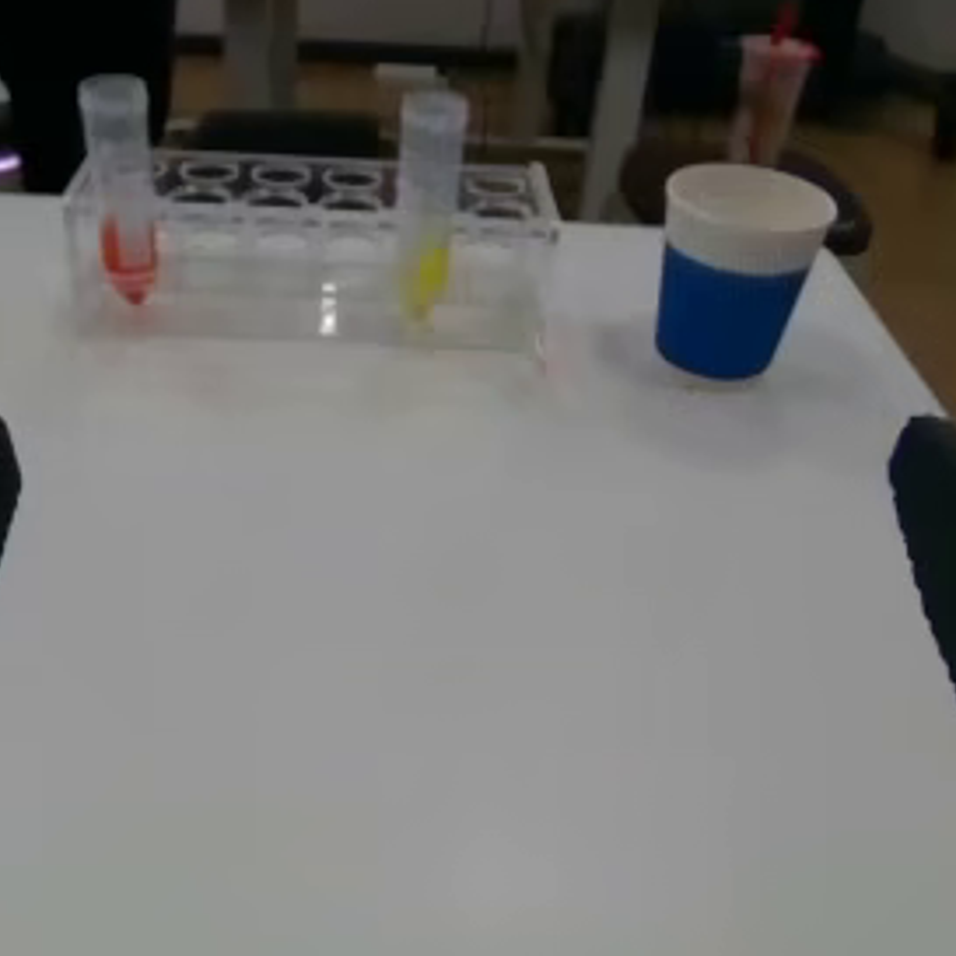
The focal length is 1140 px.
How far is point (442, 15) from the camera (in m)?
3.349
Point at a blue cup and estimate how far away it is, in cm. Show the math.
Position in the image: (747, 211)
Edge pixels: (738, 381), (753, 168)
Size in pixels = √((753 − 738)² + (381 − 168)²) = 214 px
Actual size ≈ 10.6 cm
Depth = focal length × actual size ÷ size in pixels = 1140 × 10.6 ÷ 214 = 56.5 cm
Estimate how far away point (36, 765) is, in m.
0.368
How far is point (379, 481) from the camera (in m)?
0.497
